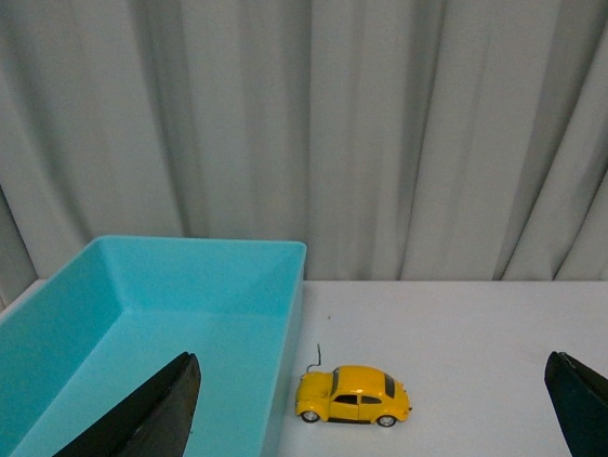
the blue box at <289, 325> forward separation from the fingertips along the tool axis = 22.6 centimetres.
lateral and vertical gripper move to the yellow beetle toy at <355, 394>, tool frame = Right: 1.6 centimetres and down: 21.9 centimetres.
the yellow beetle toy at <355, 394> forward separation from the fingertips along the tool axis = 19.4 centimetres.
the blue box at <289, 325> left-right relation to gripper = Left.
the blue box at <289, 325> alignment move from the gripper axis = Left: 4.2 centimetres and down: 16.7 centimetres.
